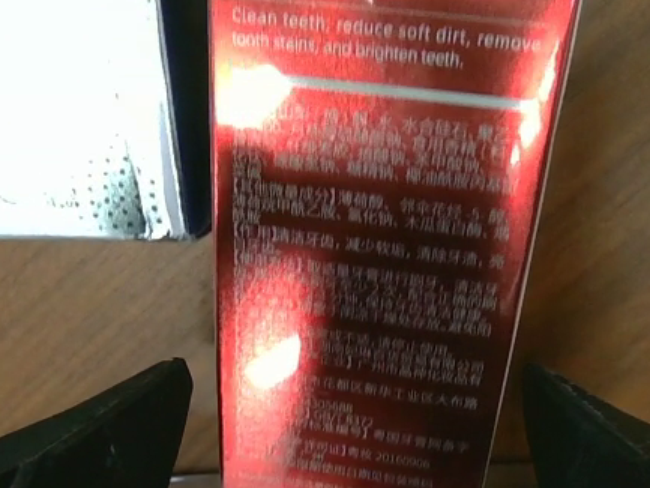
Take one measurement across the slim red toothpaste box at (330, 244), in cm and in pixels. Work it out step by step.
True size ≈ 5.5 cm
Edges: (216, 244), (530, 244)
Size in the image = 530 - 216 = 314 px
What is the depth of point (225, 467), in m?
0.12
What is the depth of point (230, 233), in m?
0.10
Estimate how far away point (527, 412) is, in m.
0.14
